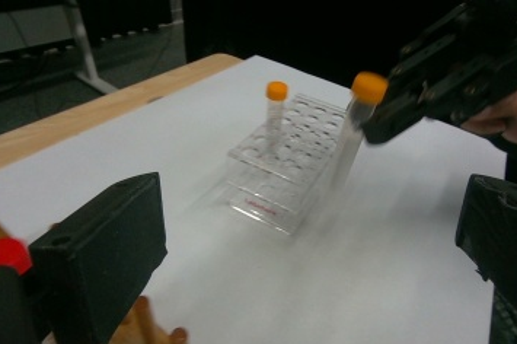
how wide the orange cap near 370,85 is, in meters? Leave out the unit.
0.021

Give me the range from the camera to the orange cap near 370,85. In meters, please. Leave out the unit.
0.195

